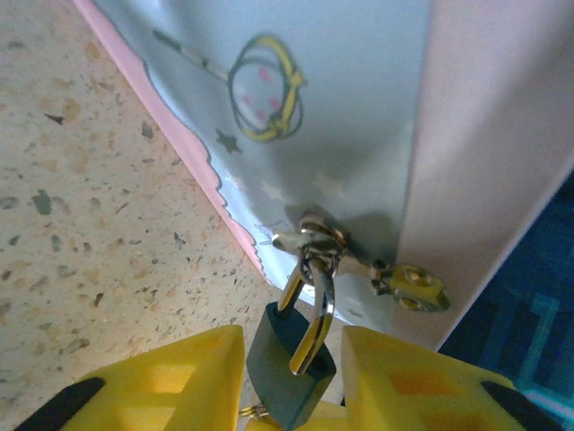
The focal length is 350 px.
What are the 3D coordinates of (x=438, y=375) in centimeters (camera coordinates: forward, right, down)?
(6.7, 2.9, 3.1)

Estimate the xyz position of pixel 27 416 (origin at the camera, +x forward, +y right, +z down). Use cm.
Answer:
(7.9, -5.9, 4.6)

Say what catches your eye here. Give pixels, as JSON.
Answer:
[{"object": "tin", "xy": [360, 108]}]

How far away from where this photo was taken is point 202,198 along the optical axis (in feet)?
0.34

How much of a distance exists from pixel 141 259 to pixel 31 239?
0.03 metres

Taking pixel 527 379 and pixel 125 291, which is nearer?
pixel 125 291

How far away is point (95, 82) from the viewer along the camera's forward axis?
6.6cm

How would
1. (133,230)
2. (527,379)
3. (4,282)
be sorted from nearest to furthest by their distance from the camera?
(4,282)
(133,230)
(527,379)

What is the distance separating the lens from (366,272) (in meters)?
0.08

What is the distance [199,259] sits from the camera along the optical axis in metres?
0.11

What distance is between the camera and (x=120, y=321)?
9.3 cm

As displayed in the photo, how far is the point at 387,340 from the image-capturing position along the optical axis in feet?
0.26

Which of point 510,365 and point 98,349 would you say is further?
point 510,365

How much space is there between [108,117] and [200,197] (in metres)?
0.04

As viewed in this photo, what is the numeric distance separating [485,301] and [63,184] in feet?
2.18

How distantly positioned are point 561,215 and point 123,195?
27.82 inches

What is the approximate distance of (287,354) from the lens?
3.57 inches

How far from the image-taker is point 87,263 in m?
0.08
